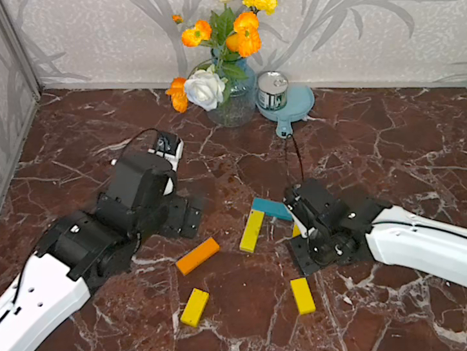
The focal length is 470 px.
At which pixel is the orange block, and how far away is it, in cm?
(207, 250), 94.0 cm
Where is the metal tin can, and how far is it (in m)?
(273, 86), 1.163 m
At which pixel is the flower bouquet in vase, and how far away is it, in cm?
(224, 85), 84.8 cm
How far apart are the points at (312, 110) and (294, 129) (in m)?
0.09
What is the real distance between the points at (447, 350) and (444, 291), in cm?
10.6
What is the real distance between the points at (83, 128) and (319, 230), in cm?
69.1
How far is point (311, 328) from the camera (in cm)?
84.8
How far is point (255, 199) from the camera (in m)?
1.02
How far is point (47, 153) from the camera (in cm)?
110.3
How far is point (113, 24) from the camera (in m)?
1.13
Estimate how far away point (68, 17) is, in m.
1.11
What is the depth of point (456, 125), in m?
1.15
